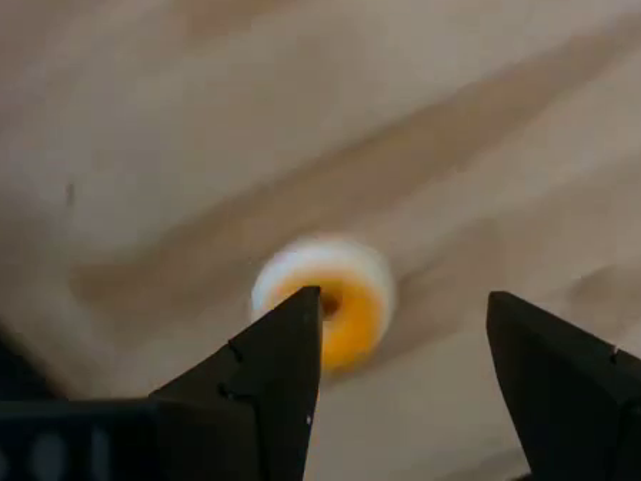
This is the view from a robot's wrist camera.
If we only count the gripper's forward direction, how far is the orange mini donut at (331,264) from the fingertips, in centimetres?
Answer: 6.9 centimetres or so.
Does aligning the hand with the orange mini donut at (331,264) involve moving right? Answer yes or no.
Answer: no
